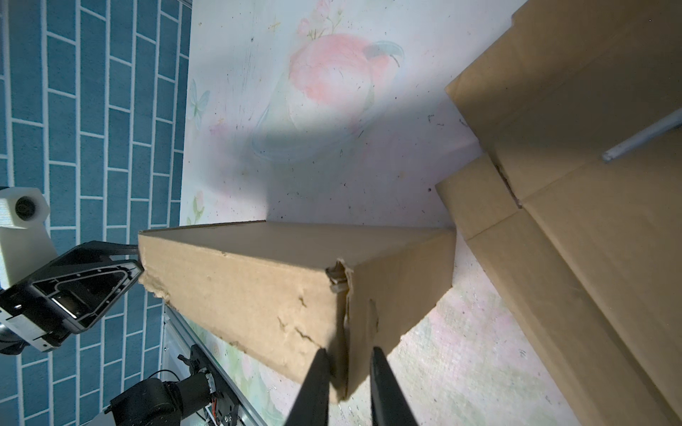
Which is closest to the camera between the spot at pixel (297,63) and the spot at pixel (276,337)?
spot at pixel (276,337)

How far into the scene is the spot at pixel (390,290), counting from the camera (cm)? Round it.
12

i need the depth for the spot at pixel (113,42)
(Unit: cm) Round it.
51

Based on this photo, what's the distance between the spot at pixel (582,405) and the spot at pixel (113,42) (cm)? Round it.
88

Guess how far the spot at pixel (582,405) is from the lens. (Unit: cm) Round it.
17

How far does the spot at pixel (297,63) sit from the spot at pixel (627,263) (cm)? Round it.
39

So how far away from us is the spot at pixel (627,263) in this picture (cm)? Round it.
15

